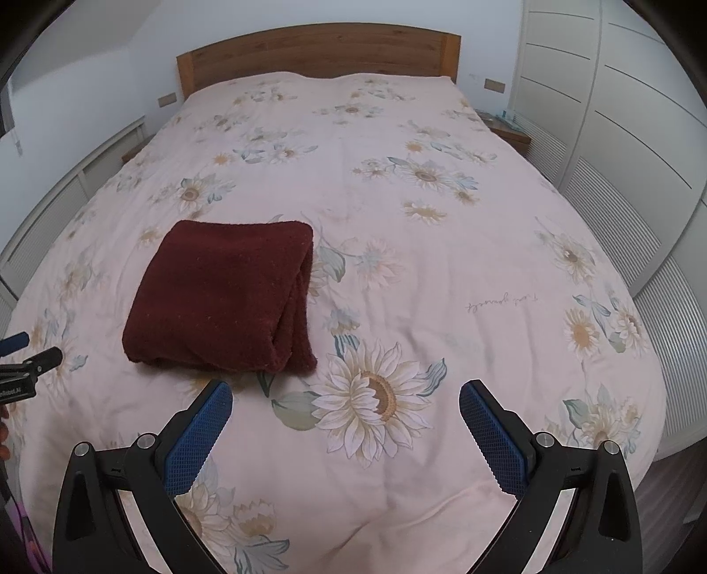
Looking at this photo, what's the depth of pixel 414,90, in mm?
1063 mm
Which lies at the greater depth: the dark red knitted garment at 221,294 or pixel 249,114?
Pixel 249,114
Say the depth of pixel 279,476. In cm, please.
23.9 cm
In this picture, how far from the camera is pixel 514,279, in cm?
38.8 cm
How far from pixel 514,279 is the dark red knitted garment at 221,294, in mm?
426 mm
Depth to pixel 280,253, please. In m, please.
0.309 m
